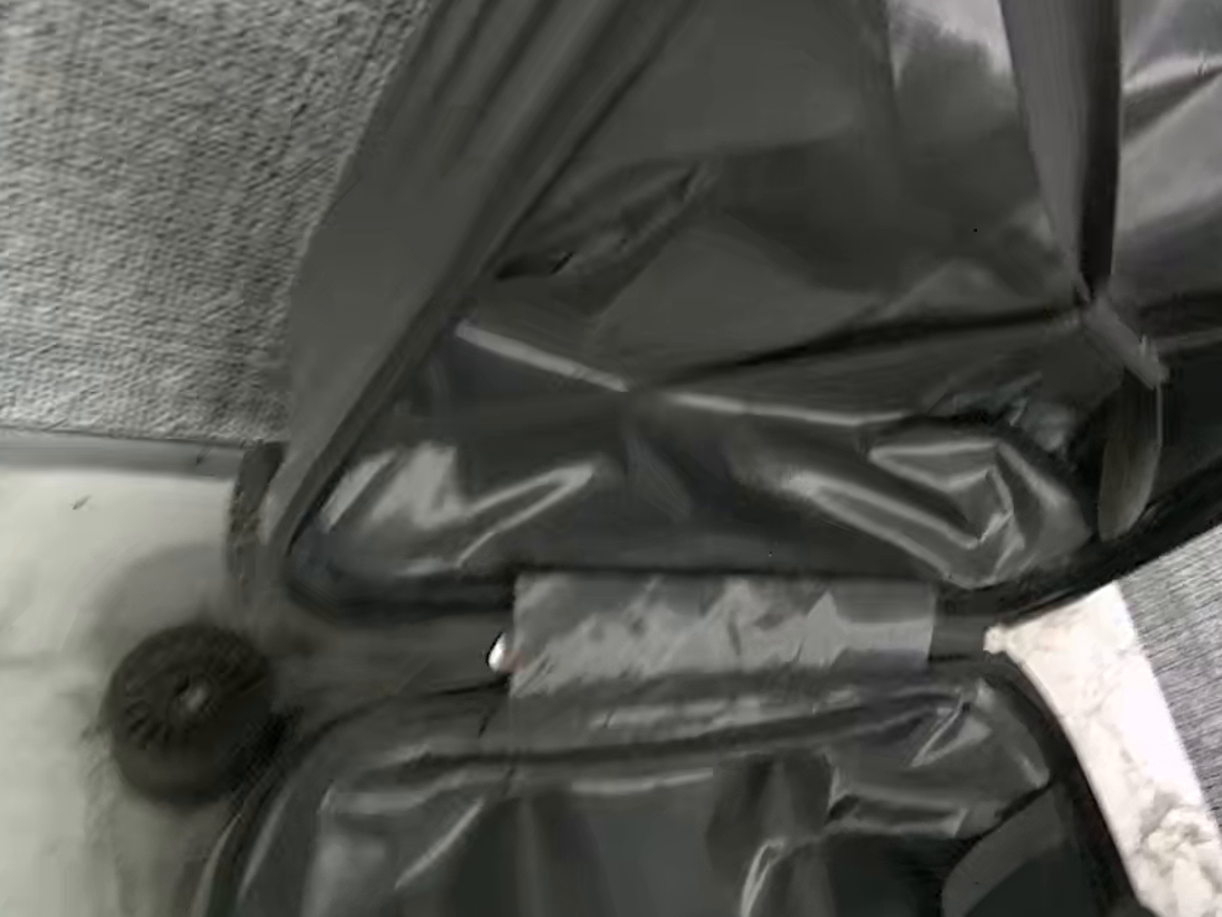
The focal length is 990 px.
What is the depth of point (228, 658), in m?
0.38
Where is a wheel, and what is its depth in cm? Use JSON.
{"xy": [189, 688], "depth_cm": 36.5}
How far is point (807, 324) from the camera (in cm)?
37.1
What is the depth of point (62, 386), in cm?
38.7
